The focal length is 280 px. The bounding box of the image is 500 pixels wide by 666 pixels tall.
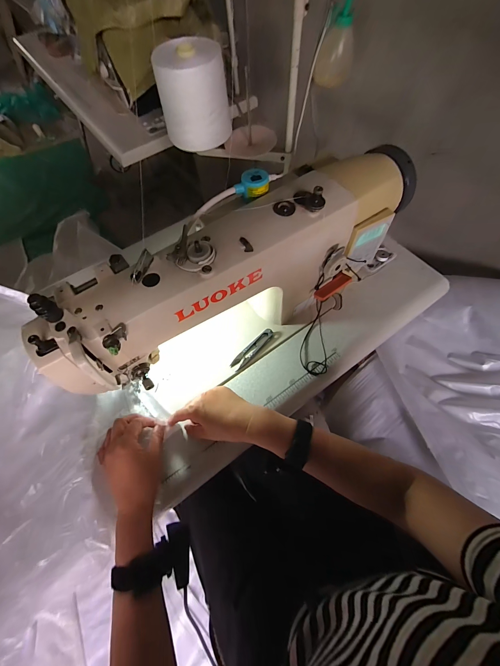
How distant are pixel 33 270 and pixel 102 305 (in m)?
1.37

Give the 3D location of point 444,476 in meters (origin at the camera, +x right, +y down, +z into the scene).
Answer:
(0.418, 0.309, 0.596)

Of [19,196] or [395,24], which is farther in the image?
[19,196]

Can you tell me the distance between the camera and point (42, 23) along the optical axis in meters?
1.48

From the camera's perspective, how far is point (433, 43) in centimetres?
63.6

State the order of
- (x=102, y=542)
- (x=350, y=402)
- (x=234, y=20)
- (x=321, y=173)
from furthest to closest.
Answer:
(x=234, y=20) → (x=350, y=402) → (x=321, y=173) → (x=102, y=542)

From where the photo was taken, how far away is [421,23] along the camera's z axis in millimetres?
636

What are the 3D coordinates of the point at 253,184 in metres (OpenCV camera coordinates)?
(0.005, -0.214, 0.400)

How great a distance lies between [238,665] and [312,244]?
27.03 inches

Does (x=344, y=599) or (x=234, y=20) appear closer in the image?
(x=344, y=599)

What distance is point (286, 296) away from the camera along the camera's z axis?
0.47 meters

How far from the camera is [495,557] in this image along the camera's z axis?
9.11 inches

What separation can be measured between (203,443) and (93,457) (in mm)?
160

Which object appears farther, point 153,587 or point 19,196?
point 19,196

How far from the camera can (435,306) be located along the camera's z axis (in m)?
0.81

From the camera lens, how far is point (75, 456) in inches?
16.01

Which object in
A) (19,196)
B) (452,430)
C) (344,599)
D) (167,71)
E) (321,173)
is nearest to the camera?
(344,599)

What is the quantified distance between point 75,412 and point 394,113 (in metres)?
1.05

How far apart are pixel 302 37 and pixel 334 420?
82.2cm

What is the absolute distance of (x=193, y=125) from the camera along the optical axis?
0.63 meters

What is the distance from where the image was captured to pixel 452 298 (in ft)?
2.49

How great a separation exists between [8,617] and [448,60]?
1242mm

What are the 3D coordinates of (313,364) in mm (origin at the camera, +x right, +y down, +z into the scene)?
(116, 58, 506)
